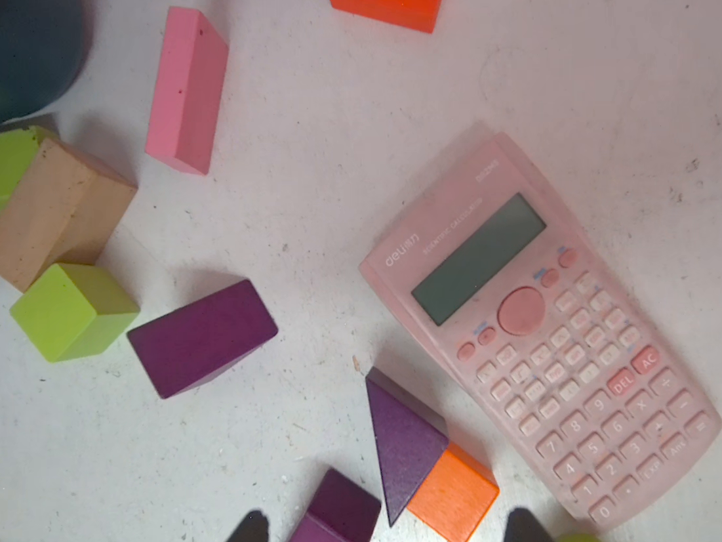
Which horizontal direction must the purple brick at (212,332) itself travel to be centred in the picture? right
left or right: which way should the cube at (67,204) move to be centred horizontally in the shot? right
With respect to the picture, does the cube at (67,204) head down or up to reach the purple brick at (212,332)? down
